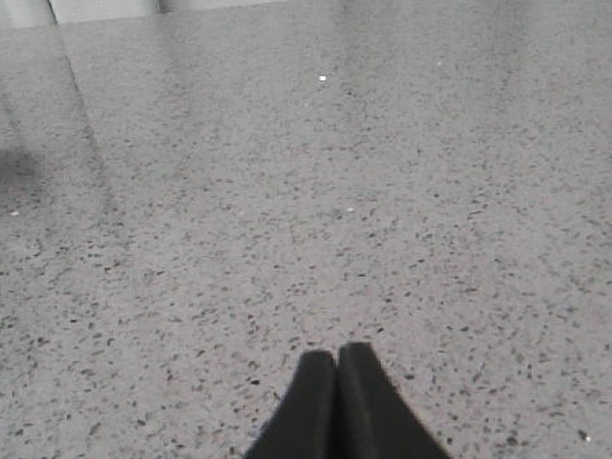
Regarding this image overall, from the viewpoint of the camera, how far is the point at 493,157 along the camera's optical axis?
0.981 feet

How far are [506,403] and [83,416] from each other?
12.2 centimetres

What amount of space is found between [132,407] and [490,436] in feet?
0.337

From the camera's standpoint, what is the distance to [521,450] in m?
0.168

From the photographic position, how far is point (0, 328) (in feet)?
0.799

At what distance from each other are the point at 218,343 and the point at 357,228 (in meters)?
0.077

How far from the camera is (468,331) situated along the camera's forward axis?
0.678 feet

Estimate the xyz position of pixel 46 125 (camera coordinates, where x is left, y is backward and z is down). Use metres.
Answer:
(0.154, -0.408, -0.062)

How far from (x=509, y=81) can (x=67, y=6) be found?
42.2cm

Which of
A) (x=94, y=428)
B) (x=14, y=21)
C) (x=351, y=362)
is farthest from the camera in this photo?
(x=14, y=21)

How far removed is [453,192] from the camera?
0.914 feet

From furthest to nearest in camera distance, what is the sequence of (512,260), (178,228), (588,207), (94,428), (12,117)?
(12,117)
(178,228)
(588,207)
(512,260)
(94,428)

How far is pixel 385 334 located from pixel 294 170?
0.125 m

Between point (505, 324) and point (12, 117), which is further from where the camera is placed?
point (12, 117)

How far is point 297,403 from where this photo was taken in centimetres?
9.3

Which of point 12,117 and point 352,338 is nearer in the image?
point 352,338

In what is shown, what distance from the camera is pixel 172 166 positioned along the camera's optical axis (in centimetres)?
33.6

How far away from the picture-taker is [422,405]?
0.185 meters

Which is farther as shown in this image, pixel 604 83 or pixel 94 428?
pixel 604 83

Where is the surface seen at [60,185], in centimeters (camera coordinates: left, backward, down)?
(12.1, -33.6, -2.2)

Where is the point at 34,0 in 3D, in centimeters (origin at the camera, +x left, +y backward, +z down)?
(24.3, -61.1, -20.5)

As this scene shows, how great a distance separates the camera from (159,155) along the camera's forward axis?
350 mm

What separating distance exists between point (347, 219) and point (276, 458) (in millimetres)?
195
